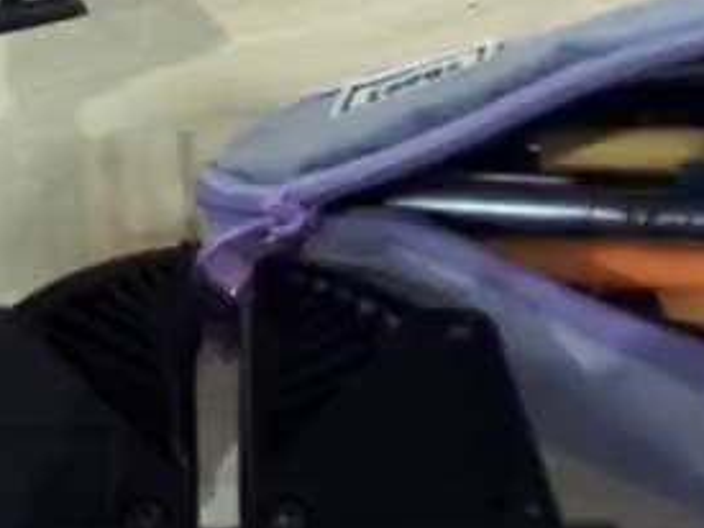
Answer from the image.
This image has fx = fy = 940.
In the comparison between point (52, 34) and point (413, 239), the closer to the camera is point (413, 239).
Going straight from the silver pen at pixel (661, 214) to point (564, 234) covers 19 millimetres.
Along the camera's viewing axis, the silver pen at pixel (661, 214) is 203 millimetres out.
